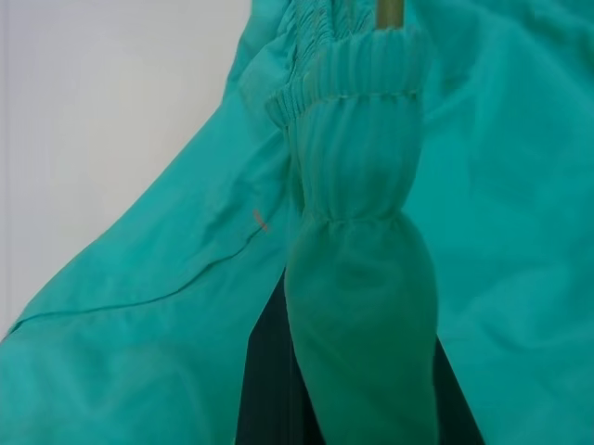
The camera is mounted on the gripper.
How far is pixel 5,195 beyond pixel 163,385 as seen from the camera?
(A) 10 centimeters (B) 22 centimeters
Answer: A
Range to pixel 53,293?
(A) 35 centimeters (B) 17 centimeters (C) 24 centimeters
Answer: B
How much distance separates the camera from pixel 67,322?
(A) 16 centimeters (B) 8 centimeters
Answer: A
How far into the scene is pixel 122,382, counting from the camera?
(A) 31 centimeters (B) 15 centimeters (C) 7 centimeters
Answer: B
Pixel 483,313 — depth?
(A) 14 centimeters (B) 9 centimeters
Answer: A
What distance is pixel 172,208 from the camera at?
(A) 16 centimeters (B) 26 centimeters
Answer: A
